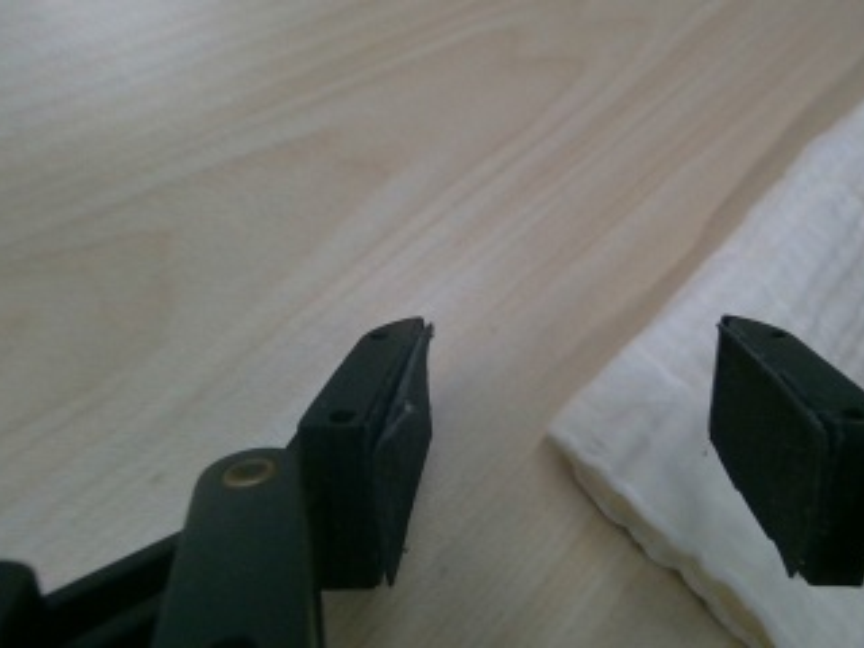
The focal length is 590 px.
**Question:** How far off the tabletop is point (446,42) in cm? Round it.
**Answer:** around 0 cm

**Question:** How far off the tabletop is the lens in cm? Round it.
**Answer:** around 12 cm

